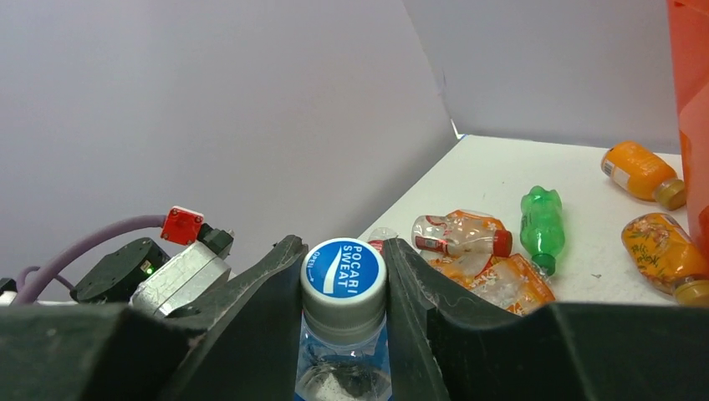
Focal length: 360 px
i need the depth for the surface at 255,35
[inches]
about 26 inches
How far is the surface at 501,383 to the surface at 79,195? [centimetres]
about 68 centimetres
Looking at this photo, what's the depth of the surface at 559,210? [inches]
about 22 inches
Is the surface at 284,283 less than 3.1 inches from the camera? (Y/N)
N
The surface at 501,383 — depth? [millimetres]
about 43 millimetres
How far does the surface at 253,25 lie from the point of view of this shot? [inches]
about 26 inches
